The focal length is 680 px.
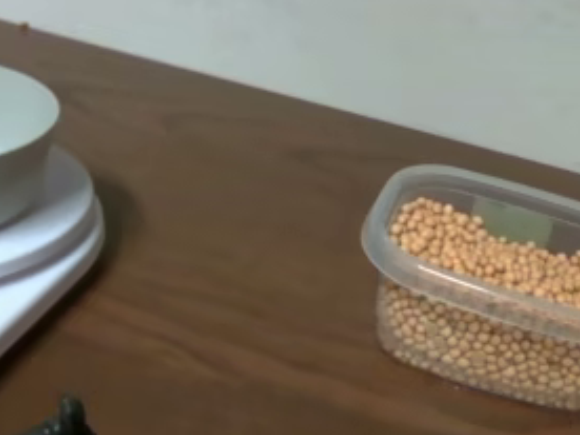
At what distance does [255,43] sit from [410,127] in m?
0.15

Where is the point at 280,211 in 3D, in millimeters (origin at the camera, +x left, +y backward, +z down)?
(4, -460, -4)

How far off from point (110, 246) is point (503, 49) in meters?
0.35

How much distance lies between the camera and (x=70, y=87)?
1.910ft

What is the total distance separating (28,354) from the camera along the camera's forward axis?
334mm

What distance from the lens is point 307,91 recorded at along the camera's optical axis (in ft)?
2.05

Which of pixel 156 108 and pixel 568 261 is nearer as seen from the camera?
pixel 568 261

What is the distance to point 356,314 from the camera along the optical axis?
0.38 meters

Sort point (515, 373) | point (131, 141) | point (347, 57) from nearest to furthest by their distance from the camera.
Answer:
1. point (515, 373)
2. point (131, 141)
3. point (347, 57)

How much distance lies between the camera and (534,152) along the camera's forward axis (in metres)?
0.59

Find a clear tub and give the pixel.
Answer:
[520, 282]

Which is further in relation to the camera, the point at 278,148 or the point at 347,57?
the point at 347,57

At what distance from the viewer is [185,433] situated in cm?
30.1

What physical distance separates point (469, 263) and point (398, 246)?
2.11 inches

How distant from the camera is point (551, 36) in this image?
21.07 inches

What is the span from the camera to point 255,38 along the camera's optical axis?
24.24 inches

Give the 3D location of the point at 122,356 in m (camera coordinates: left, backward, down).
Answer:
(0.075, -0.338, 0.065)

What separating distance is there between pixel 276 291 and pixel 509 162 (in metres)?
0.28
